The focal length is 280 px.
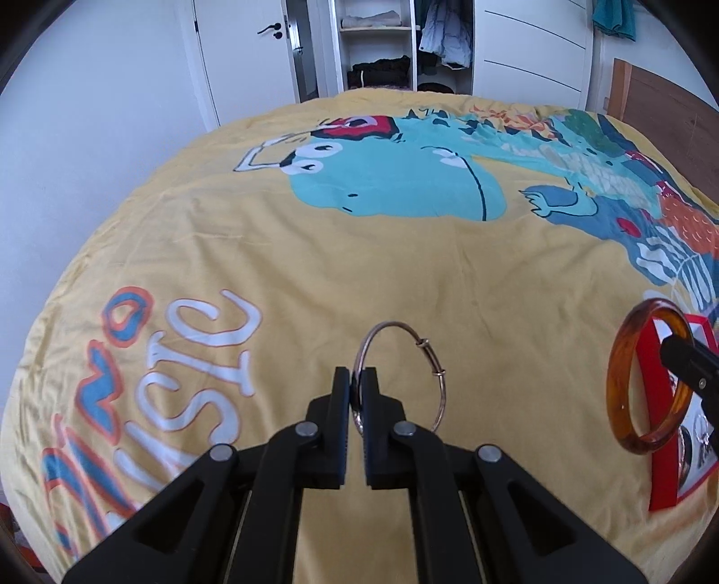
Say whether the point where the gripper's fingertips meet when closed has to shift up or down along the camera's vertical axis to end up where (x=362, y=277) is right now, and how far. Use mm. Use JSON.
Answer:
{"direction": "up", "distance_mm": 58}

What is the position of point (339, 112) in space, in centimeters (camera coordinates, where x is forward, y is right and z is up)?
(65.4, -4.9, 54.7)

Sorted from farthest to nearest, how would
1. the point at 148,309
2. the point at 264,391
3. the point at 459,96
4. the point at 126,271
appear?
the point at 459,96
the point at 126,271
the point at 148,309
the point at 264,391

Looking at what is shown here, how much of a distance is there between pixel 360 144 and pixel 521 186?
29.9cm

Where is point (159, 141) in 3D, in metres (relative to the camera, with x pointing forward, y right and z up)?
(1.206, -1.260, 1.039)

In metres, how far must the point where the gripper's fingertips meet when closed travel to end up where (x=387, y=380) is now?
0.07

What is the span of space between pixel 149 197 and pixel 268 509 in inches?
26.38

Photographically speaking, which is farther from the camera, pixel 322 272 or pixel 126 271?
pixel 126 271

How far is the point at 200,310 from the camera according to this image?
238mm

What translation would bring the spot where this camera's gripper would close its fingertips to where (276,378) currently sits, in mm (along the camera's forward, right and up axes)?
(69, -61, -23)

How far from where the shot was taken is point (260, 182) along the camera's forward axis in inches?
15.41

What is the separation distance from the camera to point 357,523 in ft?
0.43

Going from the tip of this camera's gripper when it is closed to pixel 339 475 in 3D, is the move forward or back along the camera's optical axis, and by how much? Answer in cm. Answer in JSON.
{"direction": "back", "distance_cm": 7.1}

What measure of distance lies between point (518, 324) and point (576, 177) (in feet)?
1.43

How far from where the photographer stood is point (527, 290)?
23.2cm

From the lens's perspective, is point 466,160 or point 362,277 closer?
point 362,277

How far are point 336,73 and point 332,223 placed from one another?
1205 mm

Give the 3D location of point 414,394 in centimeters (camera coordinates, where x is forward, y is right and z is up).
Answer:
(18.9, 4.2, -6.6)

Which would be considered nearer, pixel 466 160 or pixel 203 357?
pixel 203 357

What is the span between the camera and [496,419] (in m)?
0.17

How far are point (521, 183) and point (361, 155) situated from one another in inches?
10.64

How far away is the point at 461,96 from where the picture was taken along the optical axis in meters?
0.77

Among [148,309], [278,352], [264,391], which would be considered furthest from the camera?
[148,309]

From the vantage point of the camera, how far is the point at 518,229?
0.931ft

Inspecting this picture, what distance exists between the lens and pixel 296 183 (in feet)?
1.23

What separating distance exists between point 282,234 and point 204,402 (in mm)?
198

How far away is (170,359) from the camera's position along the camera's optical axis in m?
0.20
